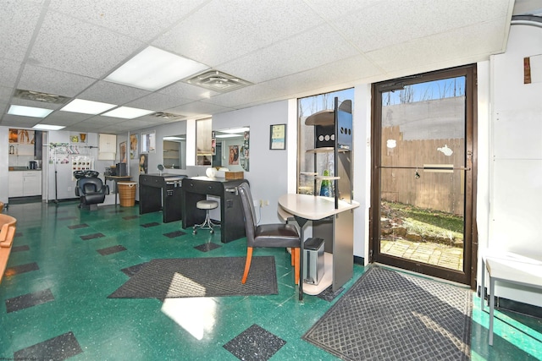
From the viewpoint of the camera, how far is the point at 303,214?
7.37ft

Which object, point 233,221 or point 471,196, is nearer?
point 471,196

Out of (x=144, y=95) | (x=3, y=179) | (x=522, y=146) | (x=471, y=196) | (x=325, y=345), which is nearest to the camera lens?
(x=325, y=345)

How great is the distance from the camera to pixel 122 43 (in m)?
2.22

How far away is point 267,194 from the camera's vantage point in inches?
174

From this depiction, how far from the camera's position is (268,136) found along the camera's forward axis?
14.2 ft

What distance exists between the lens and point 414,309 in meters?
2.29

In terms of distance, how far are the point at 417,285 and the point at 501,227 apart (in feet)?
3.21

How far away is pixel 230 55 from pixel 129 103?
107 inches

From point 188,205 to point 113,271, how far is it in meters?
2.17

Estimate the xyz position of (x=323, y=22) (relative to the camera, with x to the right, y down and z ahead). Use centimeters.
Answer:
(39, -117, 189)

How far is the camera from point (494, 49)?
2.27 m

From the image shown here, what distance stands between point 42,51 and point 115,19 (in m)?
1.10

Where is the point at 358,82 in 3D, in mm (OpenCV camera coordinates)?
(1109, -1242, 3236)

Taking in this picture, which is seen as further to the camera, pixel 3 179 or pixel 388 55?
pixel 3 179

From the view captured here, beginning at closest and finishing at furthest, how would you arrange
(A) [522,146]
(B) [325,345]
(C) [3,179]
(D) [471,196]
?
(B) [325,345]
(A) [522,146]
(D) [471,196]
(C) [3,179]

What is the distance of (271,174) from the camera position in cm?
435

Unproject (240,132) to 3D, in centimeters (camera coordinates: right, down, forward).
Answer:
(-57, -91, 482)

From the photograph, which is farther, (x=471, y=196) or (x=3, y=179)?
(x=3, y=179)

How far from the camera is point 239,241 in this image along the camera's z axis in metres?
4.33

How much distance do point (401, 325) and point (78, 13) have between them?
3356 millimetres

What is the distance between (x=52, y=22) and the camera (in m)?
1.88

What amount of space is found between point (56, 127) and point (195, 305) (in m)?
7.70
